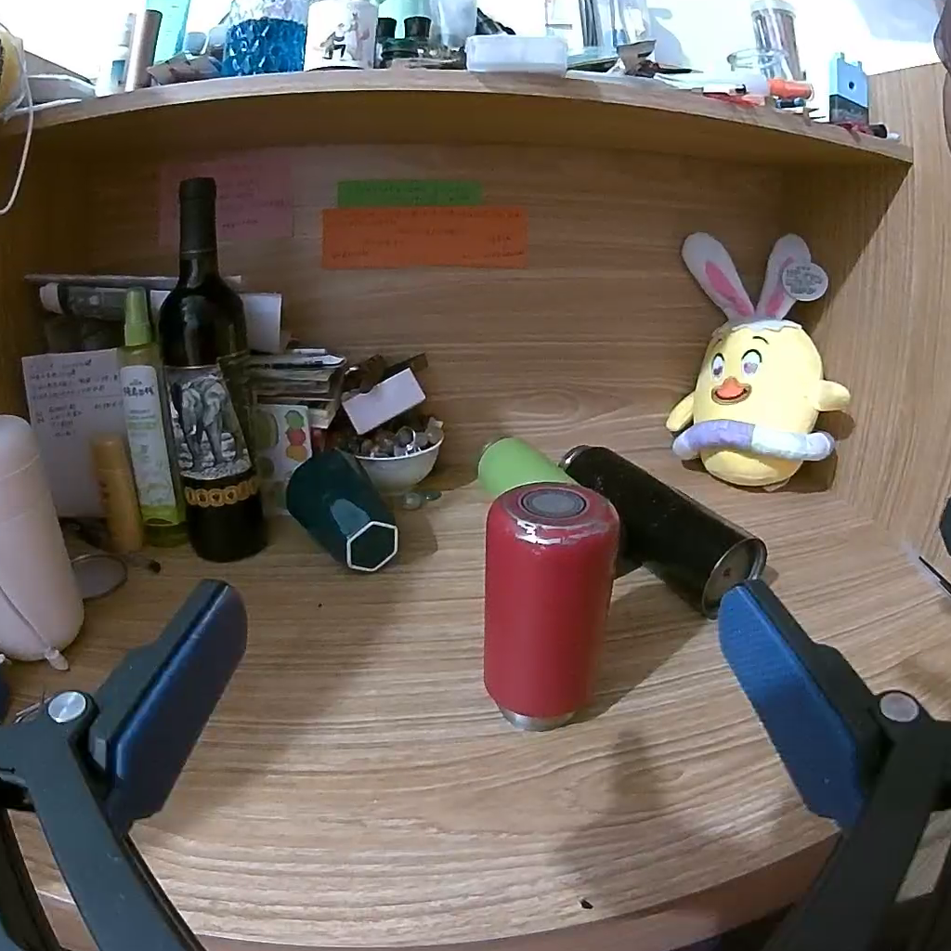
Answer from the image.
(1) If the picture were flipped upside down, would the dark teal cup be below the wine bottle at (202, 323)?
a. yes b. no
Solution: b.
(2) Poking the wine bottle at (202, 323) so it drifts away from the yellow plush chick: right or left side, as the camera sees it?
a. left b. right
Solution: b.
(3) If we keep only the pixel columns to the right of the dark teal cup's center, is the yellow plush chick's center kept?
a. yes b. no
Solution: a.
